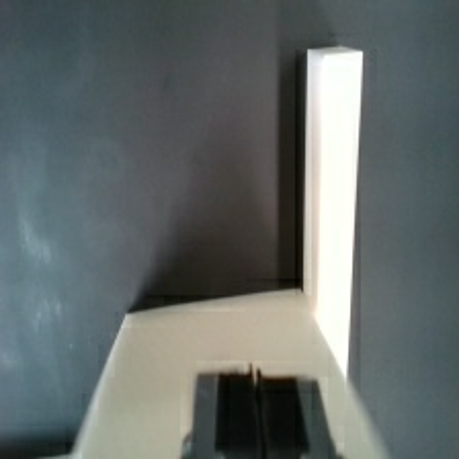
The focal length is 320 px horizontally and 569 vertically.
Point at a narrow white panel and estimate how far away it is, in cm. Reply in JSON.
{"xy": [332, 185], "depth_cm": 18.0}
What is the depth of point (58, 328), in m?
0.215
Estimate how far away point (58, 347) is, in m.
0.218
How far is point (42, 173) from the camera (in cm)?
19.5
